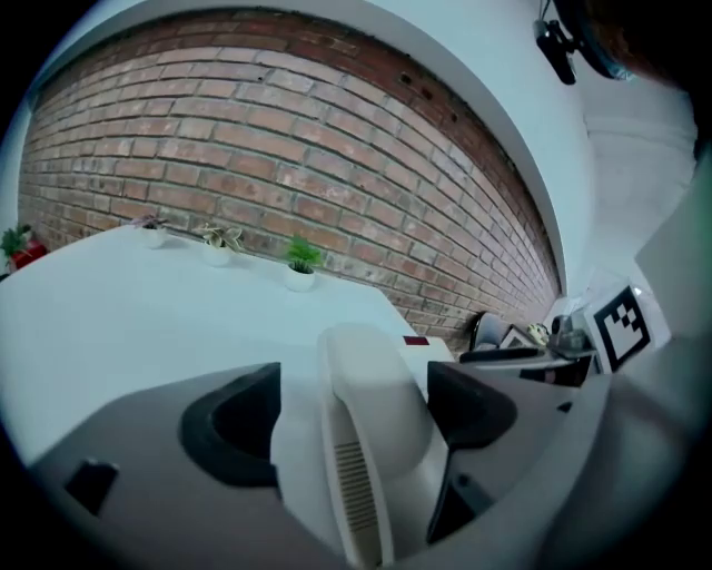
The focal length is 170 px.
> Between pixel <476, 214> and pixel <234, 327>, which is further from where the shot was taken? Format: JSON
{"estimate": "pixel <476, 214>"}
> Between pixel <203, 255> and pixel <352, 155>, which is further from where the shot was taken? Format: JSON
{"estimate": "pixel <352, 155>"}
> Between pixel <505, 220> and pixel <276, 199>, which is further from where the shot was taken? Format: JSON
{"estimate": "pixel <505, 220>"}
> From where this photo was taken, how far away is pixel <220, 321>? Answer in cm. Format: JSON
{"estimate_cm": 17.3}
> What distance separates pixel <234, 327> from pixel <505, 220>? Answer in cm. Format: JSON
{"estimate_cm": 96.8}
